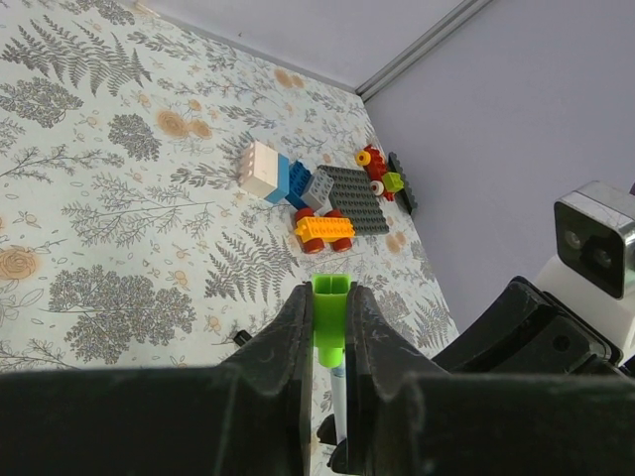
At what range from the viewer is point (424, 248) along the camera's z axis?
0.917 m

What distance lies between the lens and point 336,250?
0.646 meters

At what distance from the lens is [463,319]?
2.834 feet

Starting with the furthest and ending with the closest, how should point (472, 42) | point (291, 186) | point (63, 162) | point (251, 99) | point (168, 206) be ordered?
point (472, 42) > point (251, 99) > point (291, 186) > point (168, 206) > point (63, 162)

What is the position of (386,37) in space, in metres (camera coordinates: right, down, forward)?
(0.140, -0.405, 0.855)

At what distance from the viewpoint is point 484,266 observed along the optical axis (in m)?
0.833

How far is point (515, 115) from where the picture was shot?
78.9 centimetres

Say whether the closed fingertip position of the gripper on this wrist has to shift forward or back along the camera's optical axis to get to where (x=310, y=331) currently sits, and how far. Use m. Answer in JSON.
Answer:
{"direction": "back", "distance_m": 0.051}

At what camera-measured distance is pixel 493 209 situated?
0.819 m

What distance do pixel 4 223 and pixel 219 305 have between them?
8.09 inches

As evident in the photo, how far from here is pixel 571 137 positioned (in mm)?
727

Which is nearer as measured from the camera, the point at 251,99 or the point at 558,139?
the point at 251,99

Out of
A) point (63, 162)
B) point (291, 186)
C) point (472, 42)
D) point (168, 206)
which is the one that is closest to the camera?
point (63, 162)

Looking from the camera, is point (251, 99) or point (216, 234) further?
point (251, 99)

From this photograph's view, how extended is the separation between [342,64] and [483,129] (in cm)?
32.0

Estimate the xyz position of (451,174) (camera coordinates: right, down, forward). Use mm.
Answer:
(281, -133, 875)

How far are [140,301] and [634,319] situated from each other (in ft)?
1.271

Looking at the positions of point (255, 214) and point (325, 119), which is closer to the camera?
point (255, 214)

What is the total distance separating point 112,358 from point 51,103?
0.262 meters

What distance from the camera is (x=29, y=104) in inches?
16.62

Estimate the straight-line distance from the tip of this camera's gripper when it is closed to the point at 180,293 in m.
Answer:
0.332

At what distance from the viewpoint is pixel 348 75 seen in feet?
3.076

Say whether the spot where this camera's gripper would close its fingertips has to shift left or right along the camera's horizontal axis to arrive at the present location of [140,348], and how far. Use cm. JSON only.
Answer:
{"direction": "left", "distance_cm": 16.7}

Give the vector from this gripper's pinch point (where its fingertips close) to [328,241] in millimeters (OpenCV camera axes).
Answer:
(12, -15, 484)

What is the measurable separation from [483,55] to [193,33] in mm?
546

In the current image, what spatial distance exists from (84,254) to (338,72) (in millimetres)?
687

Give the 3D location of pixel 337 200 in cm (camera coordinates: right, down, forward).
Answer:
(3.5, -6.1, 69.9)
